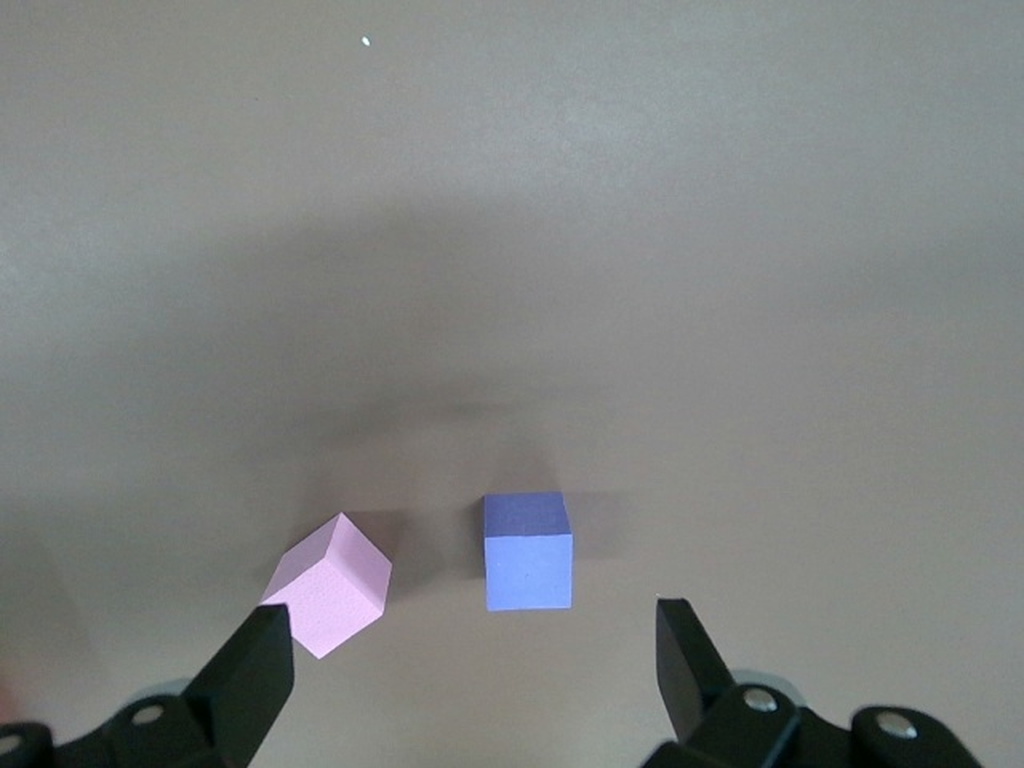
<question>If this image were mirrored left-to-right, would the purple block at (528, 535) then be to the right or left of the pink block at (332, 576)?</question>
<answer>left</answer>
<question>Copying the photo's arrangement of the purple block at (528, 535) and the pink block at (332, 576) onto a shelf, which side would the pink block at (332, 576) occupy, left or right?</question>
<answer>left</answer>
